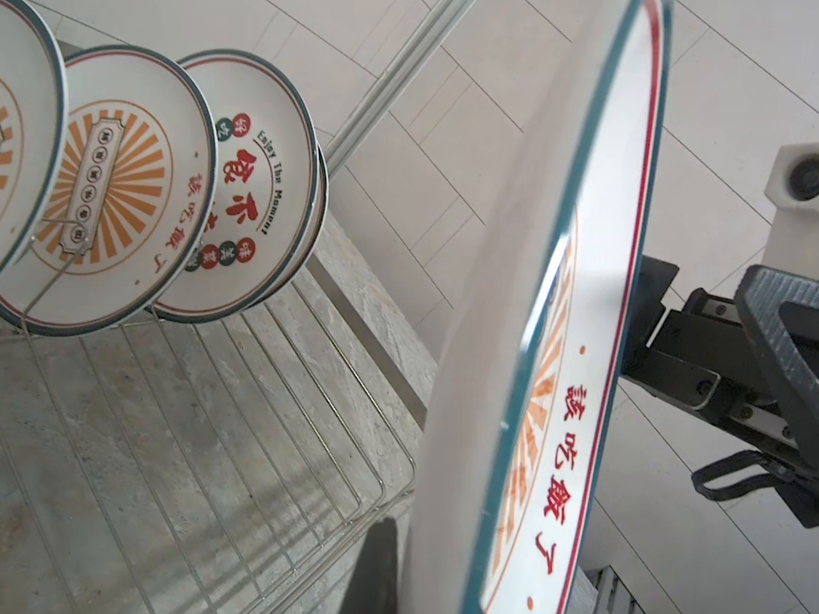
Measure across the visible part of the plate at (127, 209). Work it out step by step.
Physical size: about 17.2 cm
Opposite edges: (74, 333), (163, 56)
Apparent size = sqrt((163 - 74)^2 + (333 - 56)^2) = 291 px
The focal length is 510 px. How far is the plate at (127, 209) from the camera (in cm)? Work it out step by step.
Depth = focal length * physical size / apparent size = 510 * 17.2 / 291 = 30.1 cm
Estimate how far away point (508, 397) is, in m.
0.071
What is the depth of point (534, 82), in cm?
77.2
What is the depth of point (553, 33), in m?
0.760
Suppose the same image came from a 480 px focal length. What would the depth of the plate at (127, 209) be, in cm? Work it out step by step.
Depth = focal length * physical size / apparent size = 480 * 17.2 / 291 = 28.4 cm
